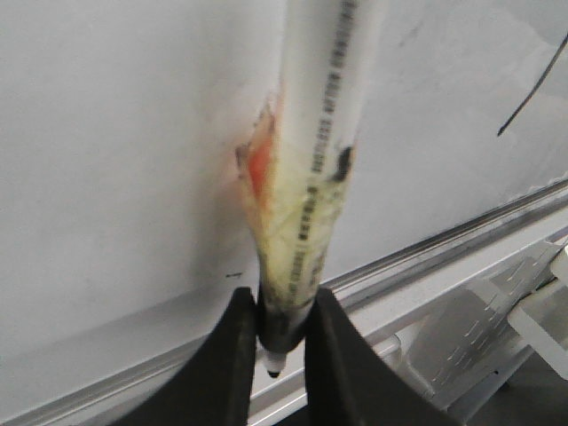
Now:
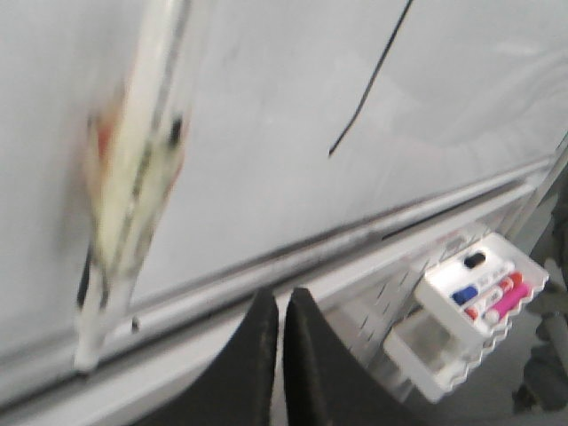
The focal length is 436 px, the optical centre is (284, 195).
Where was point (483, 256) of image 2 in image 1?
out of view
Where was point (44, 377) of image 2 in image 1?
hidden
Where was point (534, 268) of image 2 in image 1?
out of view
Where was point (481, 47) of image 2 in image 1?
out of view
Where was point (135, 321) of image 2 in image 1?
hidden
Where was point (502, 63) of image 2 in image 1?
out of view
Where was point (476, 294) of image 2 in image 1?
out of view
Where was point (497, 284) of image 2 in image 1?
out of view
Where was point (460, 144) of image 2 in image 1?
out of view
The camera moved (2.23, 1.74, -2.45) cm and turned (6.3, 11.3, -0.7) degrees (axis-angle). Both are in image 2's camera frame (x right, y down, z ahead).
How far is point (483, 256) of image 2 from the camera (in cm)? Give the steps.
Same point in image 1: out of view, so can't triangulate
Depth ~ 55.4 cm
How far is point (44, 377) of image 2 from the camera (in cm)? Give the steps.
Same point in image 1: hidden, so can't triangulate
Depth ~ 15.6 cm
